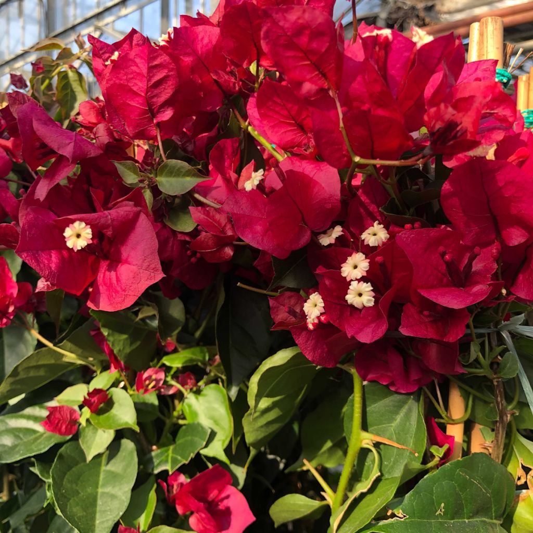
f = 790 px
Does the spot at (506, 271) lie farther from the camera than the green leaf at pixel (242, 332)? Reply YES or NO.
NO.
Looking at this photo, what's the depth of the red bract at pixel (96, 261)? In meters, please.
0.503 meters.
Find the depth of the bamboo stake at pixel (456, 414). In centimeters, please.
49.6 centimeters.
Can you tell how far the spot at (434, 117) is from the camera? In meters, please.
0.430 meters.
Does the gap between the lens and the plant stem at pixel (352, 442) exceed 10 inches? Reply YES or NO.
YES.
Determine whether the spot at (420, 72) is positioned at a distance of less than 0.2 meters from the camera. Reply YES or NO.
NO.
